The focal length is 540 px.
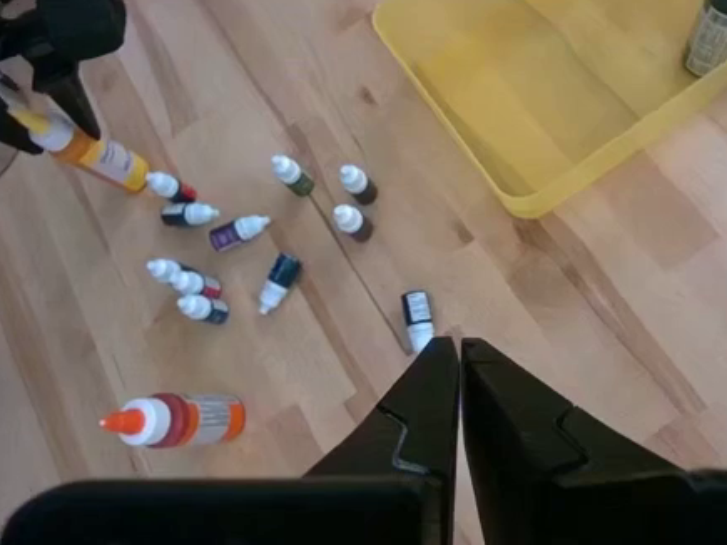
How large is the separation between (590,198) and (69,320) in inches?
17.32

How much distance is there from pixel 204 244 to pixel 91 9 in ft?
0.61

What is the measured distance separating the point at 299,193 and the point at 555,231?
7.82 inches

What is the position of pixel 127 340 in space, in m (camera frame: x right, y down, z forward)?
(-0.193, 0.056, 0.467)

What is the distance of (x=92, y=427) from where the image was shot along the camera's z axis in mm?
458

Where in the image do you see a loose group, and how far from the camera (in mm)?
(226, 234), 439 mm

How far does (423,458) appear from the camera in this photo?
61 mm

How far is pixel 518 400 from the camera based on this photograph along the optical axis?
3.03 inches

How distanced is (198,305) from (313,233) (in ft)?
0.33

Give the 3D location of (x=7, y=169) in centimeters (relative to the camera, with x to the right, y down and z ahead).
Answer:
(-34.5, -10.0, 56.0)

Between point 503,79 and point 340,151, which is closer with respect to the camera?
point 503,79

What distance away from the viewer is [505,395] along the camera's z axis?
3.10 inches

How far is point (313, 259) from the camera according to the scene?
42.8cm

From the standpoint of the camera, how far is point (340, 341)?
0.41 m

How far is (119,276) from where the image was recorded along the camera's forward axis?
0.48 metres

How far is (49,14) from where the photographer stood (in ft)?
1.12

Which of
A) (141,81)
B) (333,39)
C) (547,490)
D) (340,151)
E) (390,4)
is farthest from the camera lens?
(141,81)

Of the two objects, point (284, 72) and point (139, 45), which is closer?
point (284, 72)
